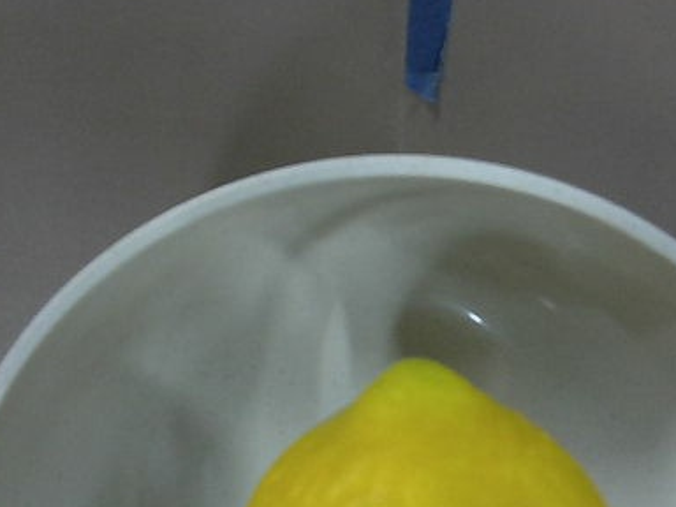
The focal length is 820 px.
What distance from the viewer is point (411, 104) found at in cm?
18.8

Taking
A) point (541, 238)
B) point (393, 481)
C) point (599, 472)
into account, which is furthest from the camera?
point (599, 472)

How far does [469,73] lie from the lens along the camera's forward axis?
186 millimetres

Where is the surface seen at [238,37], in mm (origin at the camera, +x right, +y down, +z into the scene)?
(-23, -49, 187)

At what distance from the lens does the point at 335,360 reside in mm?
193

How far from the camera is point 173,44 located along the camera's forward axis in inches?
7.38

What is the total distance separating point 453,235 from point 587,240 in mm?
30

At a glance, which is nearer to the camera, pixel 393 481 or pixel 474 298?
pixel 393 481

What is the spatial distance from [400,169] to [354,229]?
20mm

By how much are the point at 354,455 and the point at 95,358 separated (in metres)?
0.080

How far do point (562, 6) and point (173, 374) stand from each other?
12.6 centimetres

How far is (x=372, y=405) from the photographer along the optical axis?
0.153 metres

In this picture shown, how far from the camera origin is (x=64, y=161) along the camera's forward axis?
19.3cm

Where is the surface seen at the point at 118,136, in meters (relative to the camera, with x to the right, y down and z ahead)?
(-0.051, -0.027, 0.191)

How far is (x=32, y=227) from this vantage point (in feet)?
0.642

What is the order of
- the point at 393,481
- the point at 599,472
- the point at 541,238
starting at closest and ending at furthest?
the point at 393,481 → the point at 541,238 → the point at 599,472

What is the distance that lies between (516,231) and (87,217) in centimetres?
10.0

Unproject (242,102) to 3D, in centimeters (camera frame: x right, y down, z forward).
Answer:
(-2.2, -3.5, 18.9)

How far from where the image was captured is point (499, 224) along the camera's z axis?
18.0 cm

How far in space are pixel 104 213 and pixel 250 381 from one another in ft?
0.172

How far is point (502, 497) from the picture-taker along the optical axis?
0.136m

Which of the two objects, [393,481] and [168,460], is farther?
[168,460]

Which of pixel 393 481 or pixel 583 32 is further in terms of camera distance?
pixel 583 32
